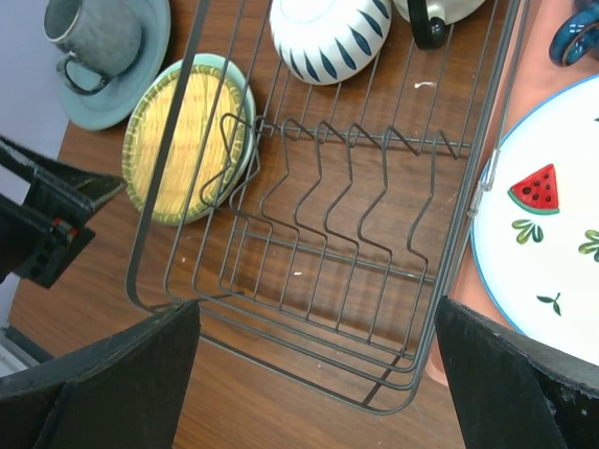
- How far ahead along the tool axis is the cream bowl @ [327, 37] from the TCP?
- 0.271 m
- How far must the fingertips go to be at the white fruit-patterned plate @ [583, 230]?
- 0.220 m
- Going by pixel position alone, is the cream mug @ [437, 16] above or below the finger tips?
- above
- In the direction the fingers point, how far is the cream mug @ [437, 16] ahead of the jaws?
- 0.263 m
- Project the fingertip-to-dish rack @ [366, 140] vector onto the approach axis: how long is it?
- 0.246 m
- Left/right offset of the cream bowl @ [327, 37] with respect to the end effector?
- right by 0.007 m
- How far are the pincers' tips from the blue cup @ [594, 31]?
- 0.253 m
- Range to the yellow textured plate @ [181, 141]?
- 0.468 m
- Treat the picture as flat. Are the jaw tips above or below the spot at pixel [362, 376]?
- above
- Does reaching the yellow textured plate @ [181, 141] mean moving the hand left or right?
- left
